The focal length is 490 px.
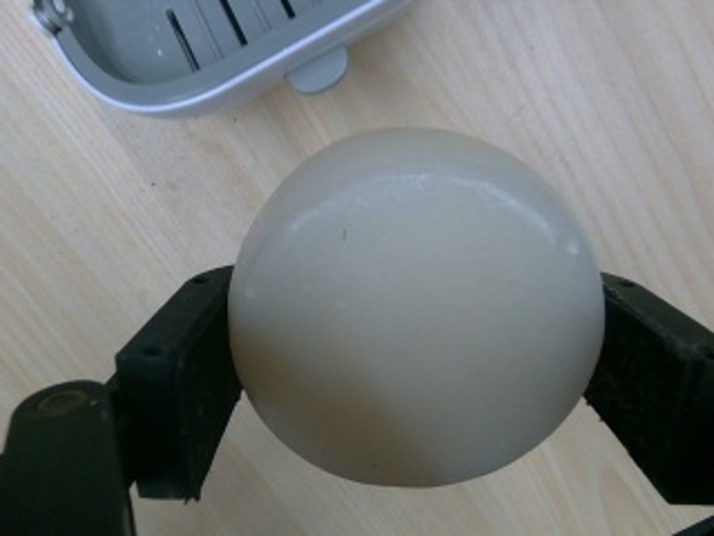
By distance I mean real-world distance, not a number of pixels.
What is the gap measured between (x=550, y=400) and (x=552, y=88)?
15.2 centimetres

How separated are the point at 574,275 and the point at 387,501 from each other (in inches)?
8.18

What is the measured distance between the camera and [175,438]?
69mm

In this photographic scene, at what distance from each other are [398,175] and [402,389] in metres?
0.033

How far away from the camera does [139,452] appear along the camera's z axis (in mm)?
70

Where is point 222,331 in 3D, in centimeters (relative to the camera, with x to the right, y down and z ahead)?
(-2.3, 1.1, 8.3)

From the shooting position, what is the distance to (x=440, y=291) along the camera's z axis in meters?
0.072

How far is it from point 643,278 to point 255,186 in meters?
0.173

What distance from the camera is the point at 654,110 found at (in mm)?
192

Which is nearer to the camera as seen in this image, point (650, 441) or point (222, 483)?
point (650, 441)

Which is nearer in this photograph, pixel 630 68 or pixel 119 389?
pixel 119 389

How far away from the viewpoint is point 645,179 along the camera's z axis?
20.0cm

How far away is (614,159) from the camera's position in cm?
19.7

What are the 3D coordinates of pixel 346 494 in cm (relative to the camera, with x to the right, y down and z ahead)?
(-0.5, 11.4, 24.3)

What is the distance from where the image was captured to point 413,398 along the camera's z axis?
7.7 centimetres

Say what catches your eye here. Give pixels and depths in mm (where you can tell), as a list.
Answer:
- soap (416,304): 73 mm
- dish (215,50)

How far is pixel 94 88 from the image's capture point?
12.8cm

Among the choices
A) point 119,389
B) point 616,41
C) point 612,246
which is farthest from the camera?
point 612,246
